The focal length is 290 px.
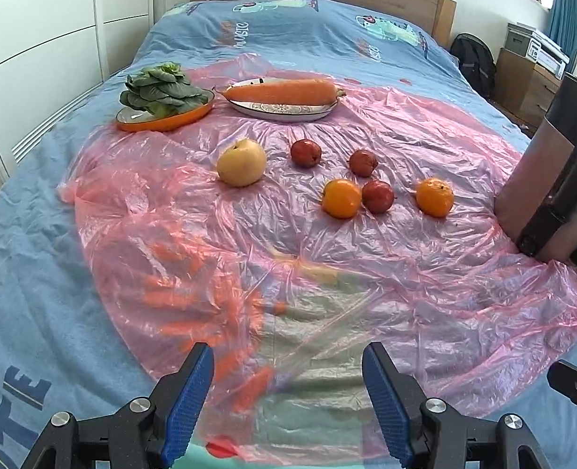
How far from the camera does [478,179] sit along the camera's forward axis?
13.69 inches

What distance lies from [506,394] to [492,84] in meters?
2.000

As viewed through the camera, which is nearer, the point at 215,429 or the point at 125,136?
the point at 215,429

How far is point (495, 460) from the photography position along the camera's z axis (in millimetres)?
43

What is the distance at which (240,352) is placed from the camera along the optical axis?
171mm

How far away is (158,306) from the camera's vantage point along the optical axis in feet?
0.606

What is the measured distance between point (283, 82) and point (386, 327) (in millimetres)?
401

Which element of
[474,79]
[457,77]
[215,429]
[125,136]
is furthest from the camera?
[474,79]

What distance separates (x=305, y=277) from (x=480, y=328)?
153 millimetres

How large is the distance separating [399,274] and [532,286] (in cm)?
16.9

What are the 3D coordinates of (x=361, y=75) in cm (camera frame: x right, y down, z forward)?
(19.6, -44.4, 69.3)

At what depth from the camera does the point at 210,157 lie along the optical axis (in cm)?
31.7

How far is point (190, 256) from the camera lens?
0.215m

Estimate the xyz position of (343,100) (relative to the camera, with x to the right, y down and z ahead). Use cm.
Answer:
(10.0, -25.0, 48.9)

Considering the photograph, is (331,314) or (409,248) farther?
(409,248)

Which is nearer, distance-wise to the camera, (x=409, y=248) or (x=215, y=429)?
(x=215, y=429)

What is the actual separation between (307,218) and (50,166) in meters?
0.396

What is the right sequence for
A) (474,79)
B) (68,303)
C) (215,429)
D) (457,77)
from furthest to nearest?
(474,79) > (457,77) > (68,303) > (215,429)

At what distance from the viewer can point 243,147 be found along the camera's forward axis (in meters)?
0.282

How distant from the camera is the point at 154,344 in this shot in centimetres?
16.7

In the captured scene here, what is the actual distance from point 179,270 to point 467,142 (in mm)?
473

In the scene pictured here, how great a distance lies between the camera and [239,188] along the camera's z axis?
0.285 m

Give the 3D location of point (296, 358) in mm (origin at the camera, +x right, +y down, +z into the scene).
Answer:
(6, 78, 172)
